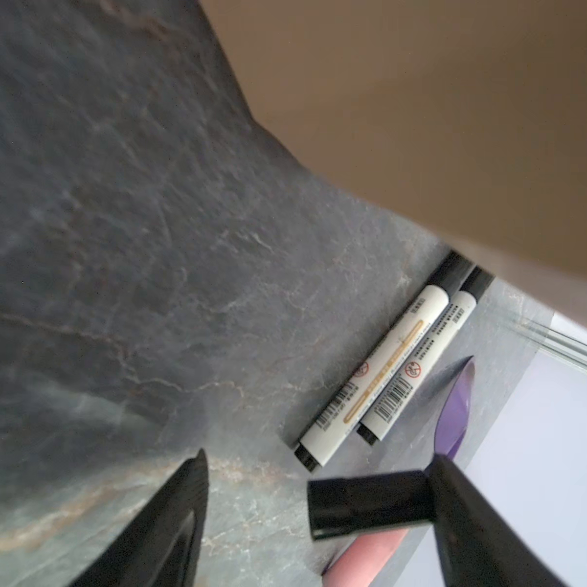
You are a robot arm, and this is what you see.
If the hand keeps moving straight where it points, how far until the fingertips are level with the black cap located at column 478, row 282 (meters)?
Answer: The black cap located at column 478, row 282 is 0.125 meters ahead.
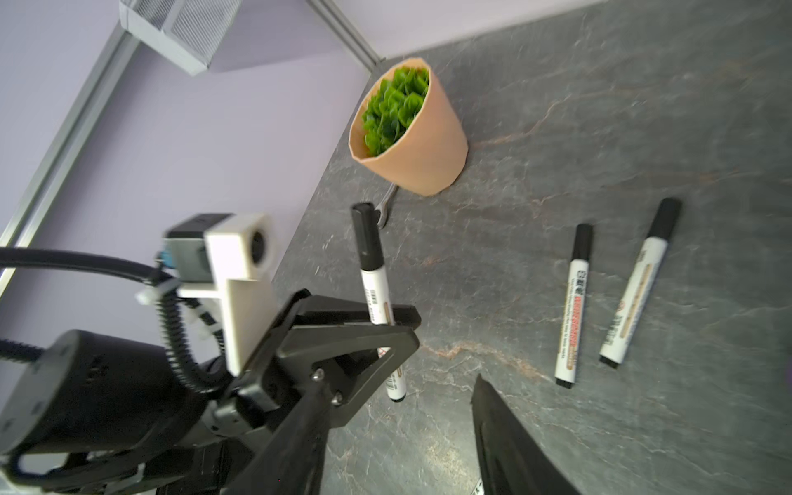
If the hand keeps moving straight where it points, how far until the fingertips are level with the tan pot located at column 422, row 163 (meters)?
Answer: The tan pot located at column 422, row 163 is 0.283 meters ahead.
